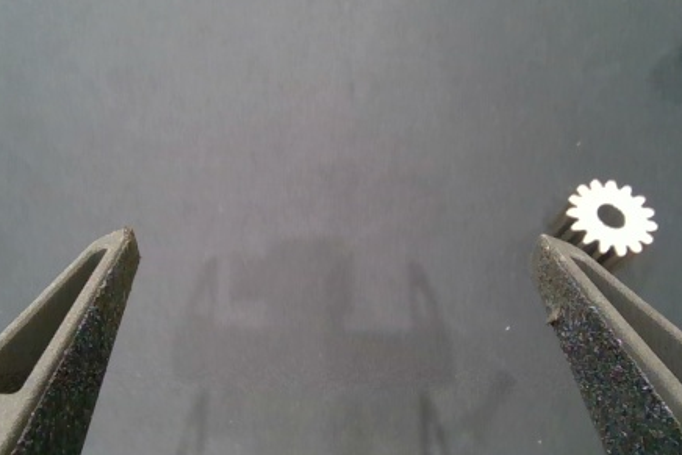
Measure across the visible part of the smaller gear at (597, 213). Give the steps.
Actual size ≈ 4.0 cm
Edges: (570, 197), (644, 243)
Apparent size = sqrt((644 - 570)^2 + (243 - 197)^2) = 87 px
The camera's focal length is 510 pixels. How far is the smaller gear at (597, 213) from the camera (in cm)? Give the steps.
Depth = focal length * actual size / apparent size = 510 * 4.0 / 87 = 23.4 cm
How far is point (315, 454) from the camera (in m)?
0.228
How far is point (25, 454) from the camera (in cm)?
7.1
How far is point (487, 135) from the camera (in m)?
0.302
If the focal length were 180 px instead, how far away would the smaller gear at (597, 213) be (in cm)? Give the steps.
Depth = focal length * actual size / apparent size = 180 * 4.0 / 87 = 8.3 cm
